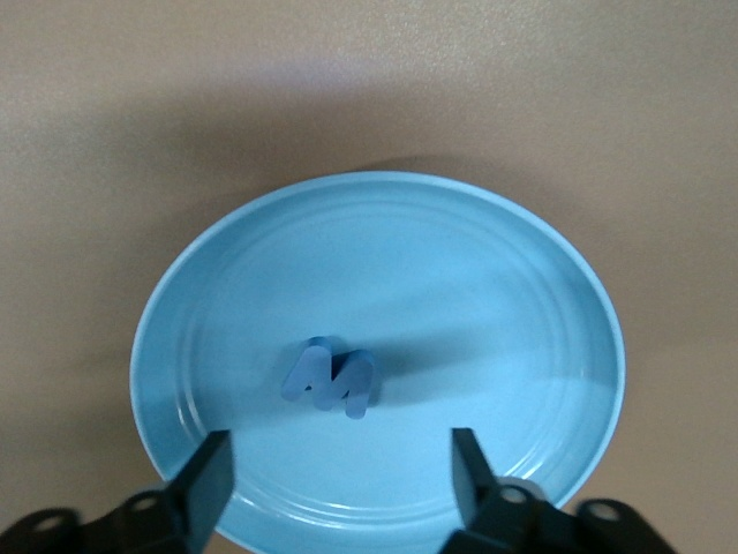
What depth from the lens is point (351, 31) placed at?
0.486 ft

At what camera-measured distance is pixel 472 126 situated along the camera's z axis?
0.527 ft

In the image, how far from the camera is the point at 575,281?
164 millimetres

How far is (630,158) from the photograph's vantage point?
16.7 cm

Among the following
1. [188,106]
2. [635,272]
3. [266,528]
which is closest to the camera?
[188,106]

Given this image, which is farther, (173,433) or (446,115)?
(173,433)

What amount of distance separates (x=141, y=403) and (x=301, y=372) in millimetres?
65

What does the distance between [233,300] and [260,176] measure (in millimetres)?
51

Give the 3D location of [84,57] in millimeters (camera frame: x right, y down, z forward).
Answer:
(-97, -75, 149)

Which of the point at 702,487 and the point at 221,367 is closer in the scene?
the point at 221,367

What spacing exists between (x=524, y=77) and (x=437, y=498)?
0.189 meters

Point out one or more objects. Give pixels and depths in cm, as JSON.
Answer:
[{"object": "round sky-blue plate", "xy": [381, 277], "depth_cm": 17.7}]

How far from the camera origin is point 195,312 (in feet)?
0.576

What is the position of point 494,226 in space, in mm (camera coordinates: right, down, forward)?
(45, -19, 162)

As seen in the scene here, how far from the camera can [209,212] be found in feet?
0.560

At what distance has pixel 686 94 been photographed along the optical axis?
6.23 inches

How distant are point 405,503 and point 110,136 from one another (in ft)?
0.672

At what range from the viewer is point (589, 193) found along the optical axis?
0.562 ft
